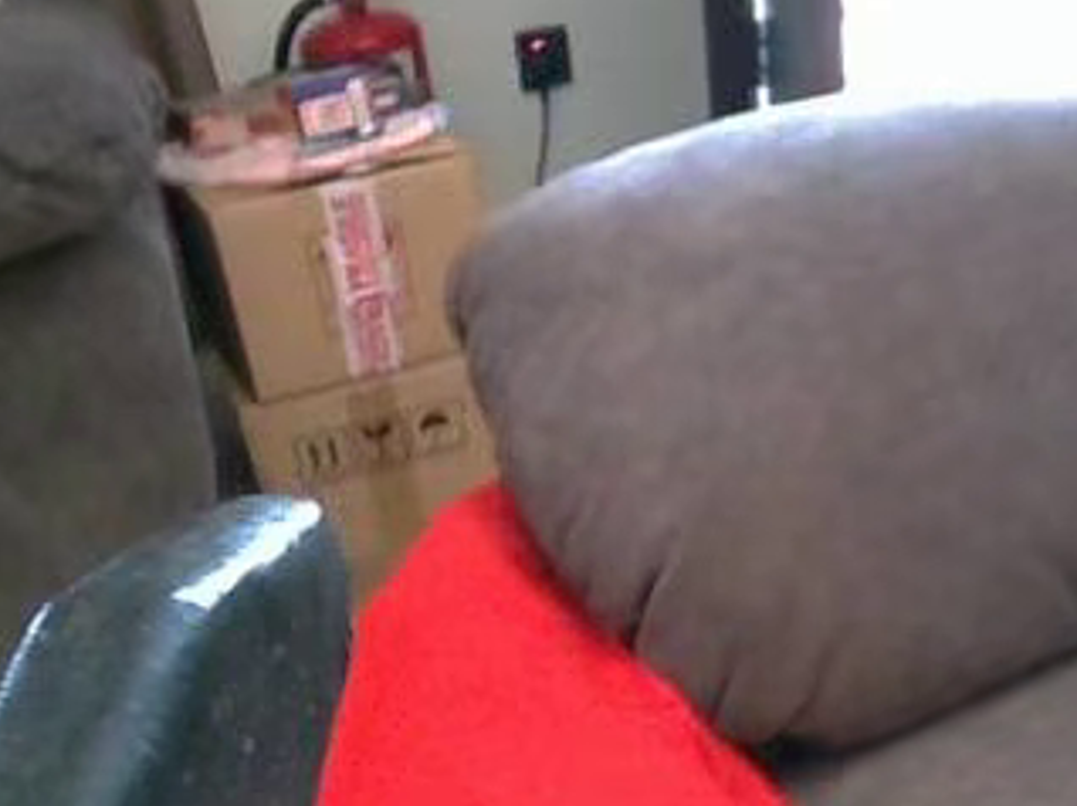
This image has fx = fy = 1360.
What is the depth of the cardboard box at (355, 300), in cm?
112.5
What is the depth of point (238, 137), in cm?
116.7
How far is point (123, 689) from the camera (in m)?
0.068
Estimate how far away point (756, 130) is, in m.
0.499
